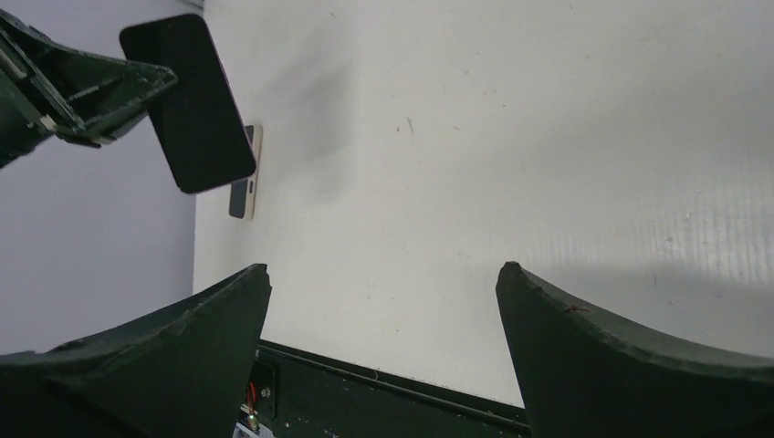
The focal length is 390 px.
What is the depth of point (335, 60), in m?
0.469
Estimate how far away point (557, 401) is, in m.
0.097
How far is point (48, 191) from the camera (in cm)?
68.8
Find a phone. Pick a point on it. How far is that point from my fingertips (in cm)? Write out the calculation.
Where the fingertips would meet: pixel (384, 270), depth ~ 14.9 cm
Phone: pixel (194, 114), depth ~ 33.4 cm
Ahead = object depth - fingertip depth = 33.4 - 14.9 = 18.5 cm
Right of the fingertips ~ -16.3 cm
Down from the fingertips ~ -11.0 cm
Straight-line distance = sqrt(ahead**2 + right**2 + down**2) = sqrt(18.5**2 + (-16.3)**2 + (-11.0)**2) = 27.0 cm
